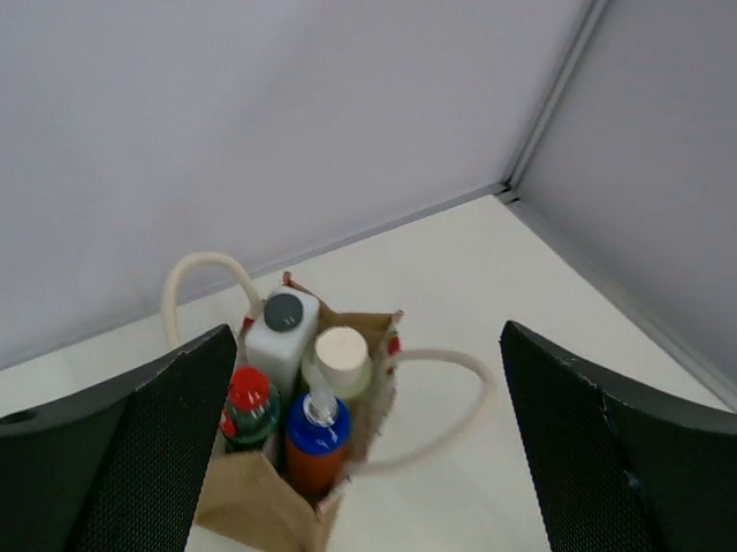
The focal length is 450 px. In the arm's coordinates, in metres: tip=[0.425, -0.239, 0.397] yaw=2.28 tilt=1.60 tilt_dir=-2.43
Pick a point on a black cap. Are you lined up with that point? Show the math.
Black cap: pixel (282, 309)
Where the gripper would land, going straight down: (323, 513)
Error right in the image ~ -0.049 m
Error up in the image ~ 0.157 m
Image right, in the arm's axes = (cos(yaw), sin(yaw)) = (cos(2.28), sin(2.28)) = (-0.651, 0.759)
Image up, in the arm's axes = (-sin(yaw), cos(yaw)) = (-0.759, -0.651)
Move = error right * image right + error up * image up = -0.049 * (-0.651, 0.759) + 0.157 * (-0.759, -0.651) = (-0.087, -0.139) m
Target = tip + move = (0.425, -0.239) + (-0.087, -0.139) = (0.338, -0.378) m
Distance to move = sqrt((-0.087)**2 + (-0.139)**2) = 0.164 m
Lined up (within 0.02 m)? 0.164 >= 0.02, so no
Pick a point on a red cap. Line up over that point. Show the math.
Red cap: pixel (249, 384)
Where the gripper would land, going straight down: (323, 513)
Error right in the image ~ -0.062 m
Error up in the image ~ 0.074 m
Image right, in the arm's axes = (cos(yaw), sin(yaw)) = (cos(2.28), sin(2.28)) = (-0.651, 0.759)
Image up, in the arm's axes = (-sin(yaw), cos(yaw)) = (-0.759, -0.651)
Move = error right * image right + error up * image up = -0.062 * (-0.651, 0.759) + 0.074 * (-0.759, -0.651) = (-0.016, -0.095) m
Target = tip + move = (0.425, -0.239) + (-0.016, -0.095) = (0.409, -0.334) m
Distance to move = sqrt((-0.016)**2 + (-0.095)**2) = 0.096 m
Lined up to begin with (within 0.02 m)? 0.096 >= 0.02, so no
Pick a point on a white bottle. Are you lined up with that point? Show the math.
White bottle: pixel (280, 334)
Where the gripper would land, going straight down: (323, 513)
Error right in the image ~ -0.048 m
Error up in the image ~ 0.140 m
Image right, in the arm's axes = (cos(yaw), sin(yaw)) = (cos(2.28), sin(2.28)) = (-0.651, 0.759)
Image up, in the arm's axes = (-sin(yaw), cos(yaw)) = (-0.759, -0.651)
Move = error right * image right + error up * image up = -0.048 * (-0.651, 0.759) + 0.140 * (-0.759, -0.651) = (-0.075, -0.128) m
Target = tip + move = (0.425, -0.239) + (-0.075, -0.128) = (0.350, -0.367) m
Distance to move = sqrt((-0.075)**2 + (-0.128)**2) = 0.148 m
Lined up (within 0.02 m)? 0.148 >= 0.02, so no
